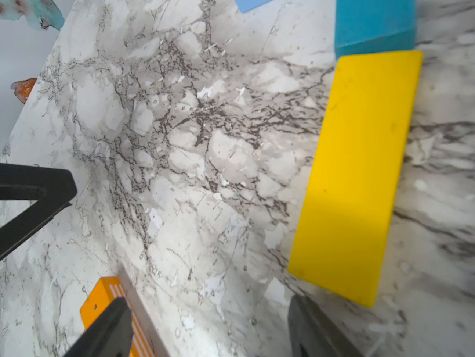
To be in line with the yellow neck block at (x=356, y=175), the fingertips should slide 2.2in right.
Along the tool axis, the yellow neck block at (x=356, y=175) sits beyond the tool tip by 0.8in.
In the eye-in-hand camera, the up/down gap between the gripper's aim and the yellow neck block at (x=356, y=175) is 1.8in up.
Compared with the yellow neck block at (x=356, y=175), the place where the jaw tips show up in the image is lower.
